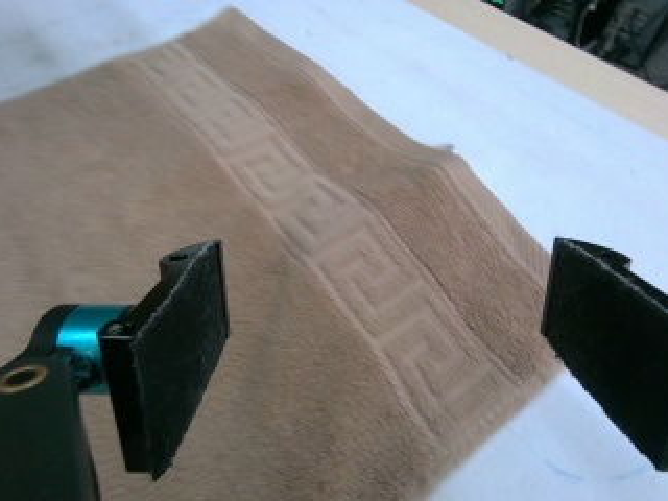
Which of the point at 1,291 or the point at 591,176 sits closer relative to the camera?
the point at 1,291

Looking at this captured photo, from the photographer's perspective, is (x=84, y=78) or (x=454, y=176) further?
(x=84, y=78)

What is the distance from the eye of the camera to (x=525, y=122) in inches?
10.89

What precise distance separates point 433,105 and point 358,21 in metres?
0.115

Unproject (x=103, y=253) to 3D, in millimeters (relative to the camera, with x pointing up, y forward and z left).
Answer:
(-2, 222, 113)

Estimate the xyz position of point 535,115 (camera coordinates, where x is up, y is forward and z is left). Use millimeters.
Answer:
(84, 280, -125)

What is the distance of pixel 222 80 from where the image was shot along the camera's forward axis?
1.006 feet

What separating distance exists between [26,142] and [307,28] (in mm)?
209

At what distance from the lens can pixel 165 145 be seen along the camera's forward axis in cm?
26.9

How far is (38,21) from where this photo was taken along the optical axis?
358 millimetres

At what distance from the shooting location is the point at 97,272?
0.707 feet

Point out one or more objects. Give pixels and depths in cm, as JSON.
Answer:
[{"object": "towel", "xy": [53, 188], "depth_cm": 24.9}]

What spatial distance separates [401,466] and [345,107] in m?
0.209

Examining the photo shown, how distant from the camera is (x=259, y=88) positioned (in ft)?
0.983

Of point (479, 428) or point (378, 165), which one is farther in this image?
point (378, 165)

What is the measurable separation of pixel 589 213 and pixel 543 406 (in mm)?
110

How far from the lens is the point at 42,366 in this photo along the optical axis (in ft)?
0.212

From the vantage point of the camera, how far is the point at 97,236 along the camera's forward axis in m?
0.229
